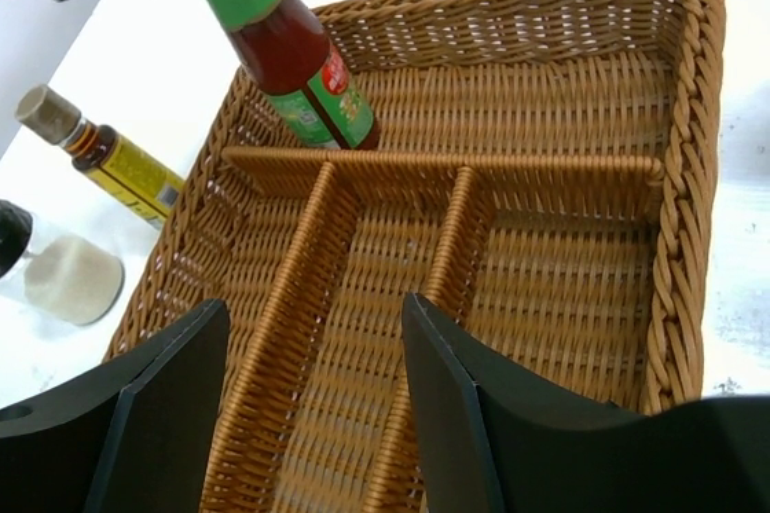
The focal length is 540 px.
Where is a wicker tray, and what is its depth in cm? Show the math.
Location: (536, 190)
Edge pixels: (150, 259), (706, 259)
Span in pixels = 706 - 150 = 556 px
True span ≈ 29.5 cm
Distance from the camera = focal length * true span / span in pixels = 540 * 29.5 / 556 = 28.7 cm
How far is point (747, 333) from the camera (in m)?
0.237
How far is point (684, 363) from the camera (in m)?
0.191
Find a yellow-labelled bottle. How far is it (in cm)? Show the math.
Location: (129, 173)
Edge pixels: (84, 173), (115, 130)
Span in pixels = sqrt((115 - 84)^2 + (173 - 130)^2) = 53 px
True span ≈ 3.4 cm
Distance from the camera = focal length * true span / span in pixels = 540 * 3.4 / 53 = 34.6 cm
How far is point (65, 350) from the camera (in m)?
0.439
